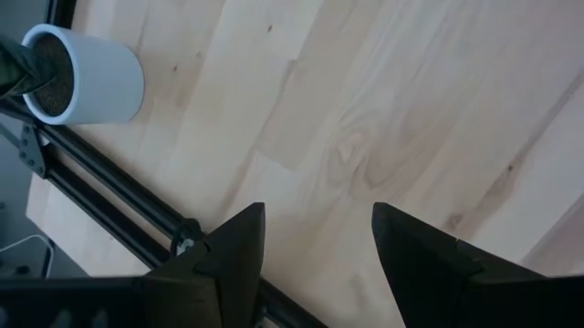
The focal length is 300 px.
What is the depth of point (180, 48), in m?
0.313
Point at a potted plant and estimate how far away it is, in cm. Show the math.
Pixel: (74, 72)
Edge pixels: (72, 31), (72, 123)
Size in pixels = 123 − 31 = 92 px
Real size ≈ 8.8 cm
Depth = focal length × real size ÷ size in pixels = 300 × 8.8 ÷ 92 = 28.7 cm
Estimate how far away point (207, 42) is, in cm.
29.9
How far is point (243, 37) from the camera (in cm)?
28.2
